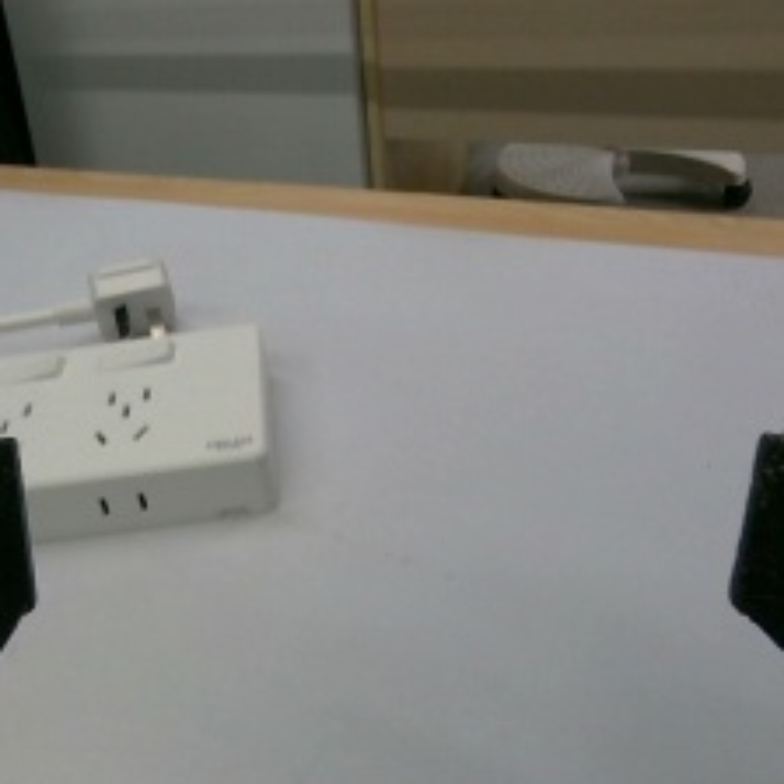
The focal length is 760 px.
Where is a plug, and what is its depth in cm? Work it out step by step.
Position in the image: (131, 299)
Edges: (96, 305), (172, 294)
Size in the image = sqrt((172 - 96)^2 + (305 - 294)^2) = 77 px
Physical size ≈ 3.4 cm
Depth = focal length * physical size / size in the image = 760 * 3.4 / 77 = 33.6 cm
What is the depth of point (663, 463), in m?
0.25
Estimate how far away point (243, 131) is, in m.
1.66
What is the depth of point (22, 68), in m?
1.78
